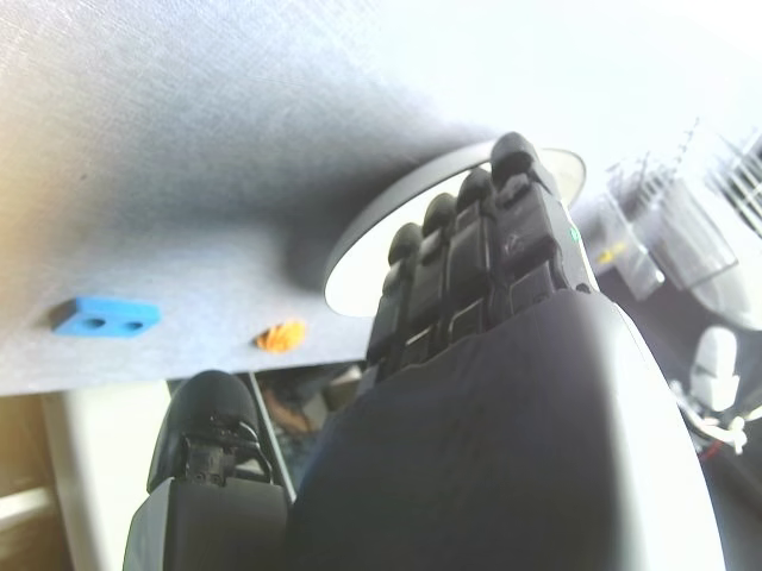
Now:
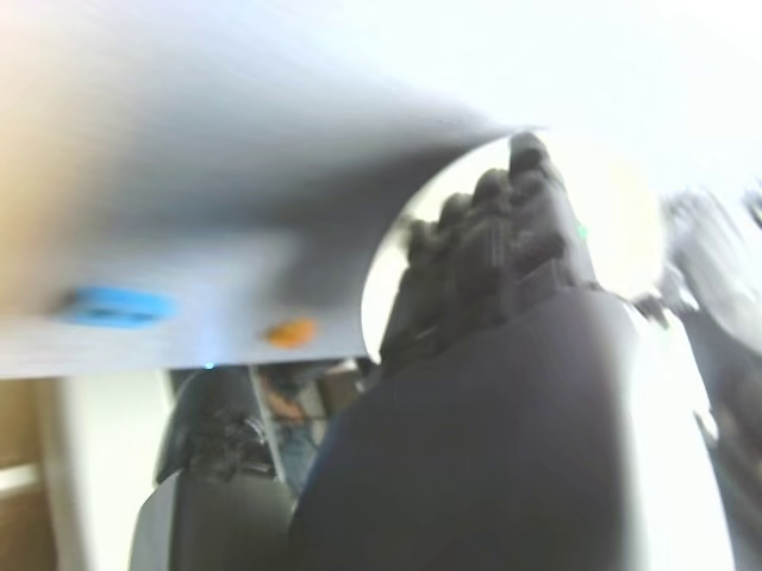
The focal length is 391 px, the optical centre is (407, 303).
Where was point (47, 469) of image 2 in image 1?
[59, 491]
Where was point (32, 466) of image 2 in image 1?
[45, 489]
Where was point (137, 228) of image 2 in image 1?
[123, 236]
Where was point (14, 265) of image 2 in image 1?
[8, 278]
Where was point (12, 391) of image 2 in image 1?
[21, 417]
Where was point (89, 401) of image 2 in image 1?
[97, 420]
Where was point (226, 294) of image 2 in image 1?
[218, 299]
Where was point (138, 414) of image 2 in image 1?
[145, 431]
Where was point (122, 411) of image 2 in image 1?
[129, 428]
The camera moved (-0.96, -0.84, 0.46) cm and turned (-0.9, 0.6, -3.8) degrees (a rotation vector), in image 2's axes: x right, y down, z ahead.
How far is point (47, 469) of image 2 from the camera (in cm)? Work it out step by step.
Match in image 1: (59, 491)
Lens distortion: too large to triangulate
Estimated depth ≈ 52.3 cm
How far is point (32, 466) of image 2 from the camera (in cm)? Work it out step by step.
Match in image 1: (45, 489)
Lens distortion: too large to triangulate
Estimated depth ≈ 52.3 cm
